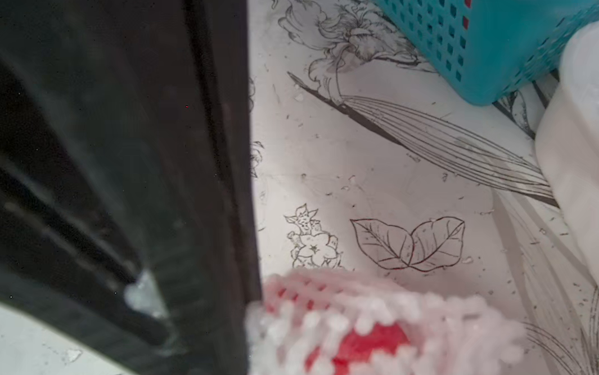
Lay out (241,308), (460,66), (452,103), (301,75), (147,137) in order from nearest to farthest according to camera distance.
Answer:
1. (147,137)
2. (241,308)
3. (460,66)
4. (452,103)
5. (301,75)

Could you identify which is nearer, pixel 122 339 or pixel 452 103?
pixel 122 339

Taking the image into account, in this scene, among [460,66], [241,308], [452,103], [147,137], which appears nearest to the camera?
[147,137]

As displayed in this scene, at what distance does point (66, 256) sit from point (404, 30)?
0.263 m

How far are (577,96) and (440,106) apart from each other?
0.321 ft

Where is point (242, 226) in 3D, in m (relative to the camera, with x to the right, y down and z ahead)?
(-0.009, 0.007, 0.072)

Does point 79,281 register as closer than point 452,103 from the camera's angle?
Yes

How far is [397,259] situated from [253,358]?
0.142m

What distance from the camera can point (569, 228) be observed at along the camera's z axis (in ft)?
0.641

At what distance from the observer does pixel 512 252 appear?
0.193m

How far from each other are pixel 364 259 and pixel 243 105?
0.148m

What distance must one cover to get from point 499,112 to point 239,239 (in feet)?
0.773

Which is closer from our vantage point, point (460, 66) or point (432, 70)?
point (460, 66)

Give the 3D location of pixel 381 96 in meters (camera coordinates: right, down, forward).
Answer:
(0.058, -0.059, 0.262)

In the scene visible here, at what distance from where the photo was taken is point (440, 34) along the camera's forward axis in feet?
0.762

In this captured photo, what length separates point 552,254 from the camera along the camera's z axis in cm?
19.0

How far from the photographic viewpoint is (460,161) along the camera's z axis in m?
0.228

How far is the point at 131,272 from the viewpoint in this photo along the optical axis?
7.8 centimetres

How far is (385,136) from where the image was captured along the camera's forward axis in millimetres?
244

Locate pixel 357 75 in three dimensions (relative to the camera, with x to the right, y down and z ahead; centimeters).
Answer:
(4.3, -7.4, 27.4)

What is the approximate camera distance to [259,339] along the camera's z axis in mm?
73

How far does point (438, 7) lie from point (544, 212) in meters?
0.131

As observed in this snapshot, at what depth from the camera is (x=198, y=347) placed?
2.73 inches
